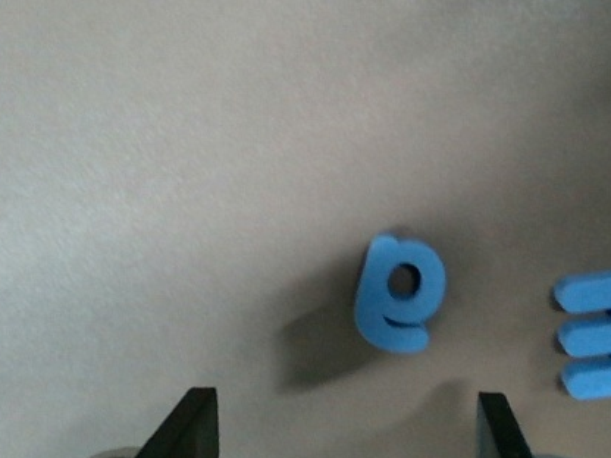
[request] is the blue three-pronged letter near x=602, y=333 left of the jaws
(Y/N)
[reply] N
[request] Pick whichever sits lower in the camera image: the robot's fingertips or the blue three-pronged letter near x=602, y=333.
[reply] the robot's fingertips
